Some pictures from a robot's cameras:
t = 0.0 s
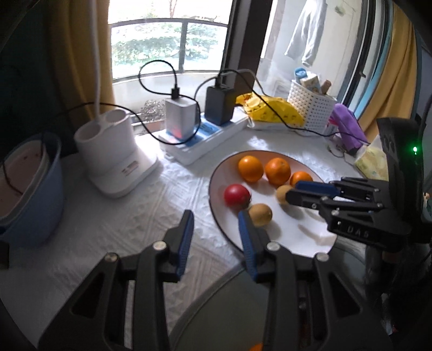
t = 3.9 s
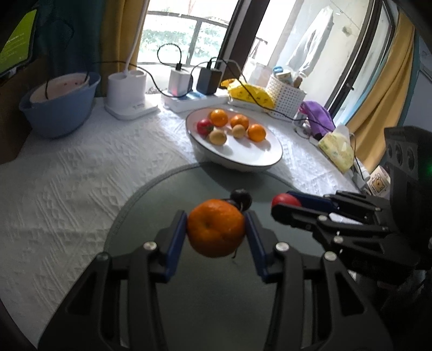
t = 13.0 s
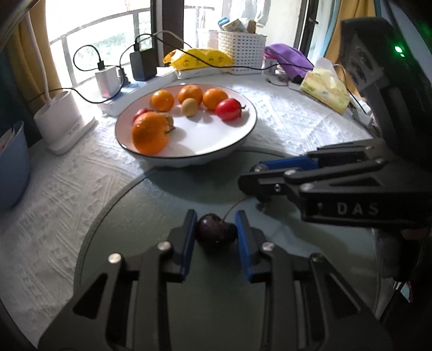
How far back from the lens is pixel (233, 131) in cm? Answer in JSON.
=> {"estimate_cm": 19.9}
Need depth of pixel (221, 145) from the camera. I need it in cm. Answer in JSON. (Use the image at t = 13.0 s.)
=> {"estimate_cm": 18.3}
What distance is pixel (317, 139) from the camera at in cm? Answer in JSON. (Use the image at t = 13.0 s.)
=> {"estimate_cm": 21.8}
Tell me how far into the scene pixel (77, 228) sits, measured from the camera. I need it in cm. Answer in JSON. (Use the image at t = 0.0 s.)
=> {"estimate_cm": 14.2}
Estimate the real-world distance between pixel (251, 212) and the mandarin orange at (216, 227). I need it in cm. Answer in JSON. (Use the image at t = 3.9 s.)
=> {"estimate_cm": 2.9}
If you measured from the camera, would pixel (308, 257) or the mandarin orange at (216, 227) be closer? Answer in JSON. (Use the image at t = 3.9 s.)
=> {"estimate": "pixel (308, 257)"}
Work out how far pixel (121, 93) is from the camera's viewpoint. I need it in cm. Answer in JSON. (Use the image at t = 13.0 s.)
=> {"estimate_cm": 24.0}
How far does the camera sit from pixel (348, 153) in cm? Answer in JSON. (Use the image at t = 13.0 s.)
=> {"estimate_cm": 10.4}
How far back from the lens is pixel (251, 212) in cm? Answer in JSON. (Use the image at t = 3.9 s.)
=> {"estimate_cm": 11.6}
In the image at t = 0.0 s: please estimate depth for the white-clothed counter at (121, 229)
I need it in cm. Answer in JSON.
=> {"estimate_cm": 15.9}
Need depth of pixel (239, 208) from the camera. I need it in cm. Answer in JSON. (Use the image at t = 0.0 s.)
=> {"estimate_cm": 18.5}
